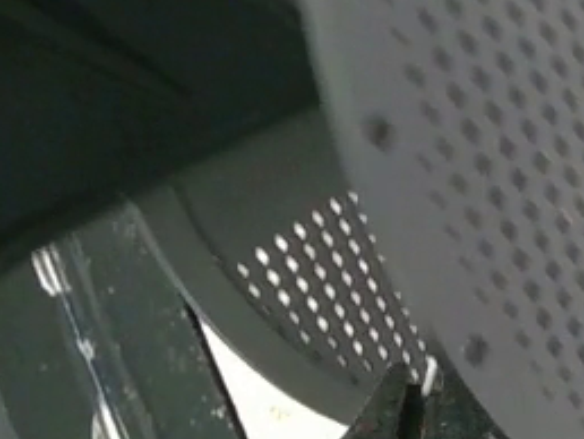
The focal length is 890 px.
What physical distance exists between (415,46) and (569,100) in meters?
0.026

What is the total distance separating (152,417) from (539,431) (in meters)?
0.344

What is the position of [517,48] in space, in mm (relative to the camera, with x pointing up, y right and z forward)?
(22, 29, 111)

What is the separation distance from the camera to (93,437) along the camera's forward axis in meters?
0.458

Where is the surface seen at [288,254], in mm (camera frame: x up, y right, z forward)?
(-7, 0, 169)

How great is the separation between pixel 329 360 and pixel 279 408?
23.4 centimetres

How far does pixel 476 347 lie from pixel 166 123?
62mm

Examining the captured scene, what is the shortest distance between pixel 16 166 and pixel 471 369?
69mm

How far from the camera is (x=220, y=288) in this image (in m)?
0.164

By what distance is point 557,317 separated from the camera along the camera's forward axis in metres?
0.118

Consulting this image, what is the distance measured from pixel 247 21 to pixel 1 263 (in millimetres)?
55

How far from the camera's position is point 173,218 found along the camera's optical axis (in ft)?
0.521

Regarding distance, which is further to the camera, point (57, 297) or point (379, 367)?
point (57, 297)

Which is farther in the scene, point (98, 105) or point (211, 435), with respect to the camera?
point (211, 435)

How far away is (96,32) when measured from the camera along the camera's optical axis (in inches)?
5.43

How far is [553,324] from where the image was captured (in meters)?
0.117

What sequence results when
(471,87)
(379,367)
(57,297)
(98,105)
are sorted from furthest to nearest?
(57,297) > (379,367) > (98,105) > (471,87)

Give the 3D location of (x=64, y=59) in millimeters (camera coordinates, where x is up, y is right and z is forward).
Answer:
(22, -31, 135)

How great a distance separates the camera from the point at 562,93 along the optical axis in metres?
0.116

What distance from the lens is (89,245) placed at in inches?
18.18

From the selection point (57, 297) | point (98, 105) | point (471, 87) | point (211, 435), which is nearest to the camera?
point (471, 87)

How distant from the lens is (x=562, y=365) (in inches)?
4.68
